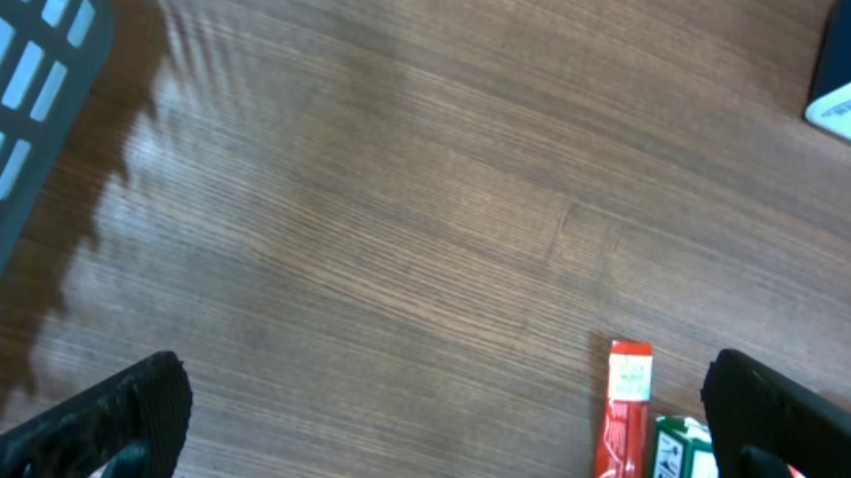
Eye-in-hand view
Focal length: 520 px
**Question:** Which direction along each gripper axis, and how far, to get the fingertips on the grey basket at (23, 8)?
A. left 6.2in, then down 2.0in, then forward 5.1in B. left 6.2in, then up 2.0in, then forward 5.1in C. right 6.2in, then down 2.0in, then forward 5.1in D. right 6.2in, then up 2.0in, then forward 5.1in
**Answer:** B

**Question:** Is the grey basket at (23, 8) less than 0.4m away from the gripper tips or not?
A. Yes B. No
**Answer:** A

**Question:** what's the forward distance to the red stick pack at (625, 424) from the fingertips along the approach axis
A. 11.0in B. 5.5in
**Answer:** B

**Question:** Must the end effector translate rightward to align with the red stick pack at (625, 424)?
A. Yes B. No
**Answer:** A

